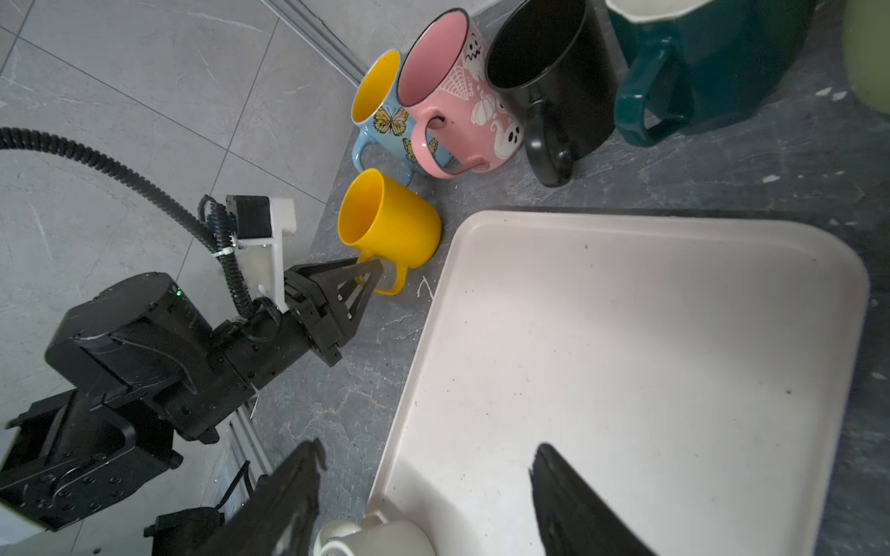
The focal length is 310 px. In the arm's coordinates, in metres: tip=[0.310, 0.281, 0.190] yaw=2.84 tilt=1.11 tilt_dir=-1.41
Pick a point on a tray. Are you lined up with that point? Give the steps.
Tray: pixel (653, 344)
Spot straight below the gripper: (594, 448)
Gap right in the picture ≈ 0.051 m
Gap up in the picture ≈ 0.057 m
Picture right, in the arm's axes = (cos(yaw), sin(yaw)) = (cos(2.84), sin(2.84)) = (-0.955, 0.297)
Picture up, in the arm's axes = (-sin(yaw), cos(yaw)) = (-0.297, -0.955)
Move = gap right · picture right + gap up · picture up = 0.051 · (-0.955, 0.297) + 0.057 · (-0.297, -0.955) = (-0.066, -0.039) m
New position = tip + move = (0.310, 0.281) + (-0.066, -0.039) = (0.244, 0.242) m
Distance to move = √((-0.066)² + (-0.039)²) = 0.077 m
Lined up (within 0.02 m)? 0.077 ≥ 0.02, so no
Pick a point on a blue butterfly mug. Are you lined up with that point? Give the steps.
Blue butterfly mug: pixel (384, 122)
Spot straight below the gripper: (594, 448)
Gap right in the picture ≈ -0.114 m
Gap up in the picture ≈ 0.298 m
Picture right, in the arm's axes = (cos(yaw), sin(yaw)) = (cos(2.84), sin(2.84)) = (-0.955, 0.297)
Picture up, in the arm's axes = (-sin(yaw), cos(yaw)) = (-0.297, -0.955)
Move = gap right · picture right + gap up · picture up = -0.114 · (-0.955, 0.297) + 0.298 · (-0.297, -0.955) = (0.020, -0.318) m
New position = tip + move = (0.310, 0.281) + (0.020, -0.318) = (0.330, -0.037) m
Distance to move = √(0.020² + (-0.318)²) = 0.319 m
Lined up (within 0.02 m)? 0.319 ≥ 0.02, so no
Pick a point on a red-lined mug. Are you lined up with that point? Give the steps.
Red-lined mug: pixel (446, 93)
Spot straight below the gripper: (594, 448)
Gap right in the picture ≈ -0.025 m
Gap up in the picture ≈ 0.248 m
Picture right, in the arm's axes = (cos(yaw), sin(yaw)) = (cos(2.84), sin(2.84)) = (-0.955, 0.297)
Picture up, in the arm's axes = (-sin(yaw), cos(yaw)) = (-0.297, -0.955)
Move = gap right · picture right + gap up · picture up = -0.025 · (-0.955, 0.297) + 0.248 · (-0.297, -0.955) = (-0.050, -0.244) m
New position = tip + move = (0.310, 0.281) + (-0.050, -0.244) = (0.260, 0.037) m
Distance to move = √((-0.050)² + (-0.244)²) = 0.249 m
Lined up (within 0.02 m)? 0.249 ≥ 0.02, so no
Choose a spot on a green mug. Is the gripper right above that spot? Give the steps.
Green mug: pixel (709, 53)
Spot straight below the gripper: (594, 448)
Gap right in the picture ≈ 0.119 m
Gap up in the picture ≈ 0.167 m
Picture right, in the arm's axes = (cos(yaw), sin(yaw)) = (cos(2.84), sin(2.84)) = (-0.955, 0.297)
Picture up, in the arm's axes = (-sin(yaw), cos(yaw)) = (-0.297, -0.955)
Move = gap right · picture right + gap up · picture up = 0.119 · (-0.955, 0.297) + 0.167 · (-0.297, -0.955) = (-0.163, -0.124) m
New position = tip + move = (0.310, 0.281) + (-0.163, -0.124) = (0.147, 0.157) m
Distance to move = √((-0.163)² + (-0.124)²) = 0.205 m
Lined up (within 0.02 m)? 0.205 ≥ 0.02, so no
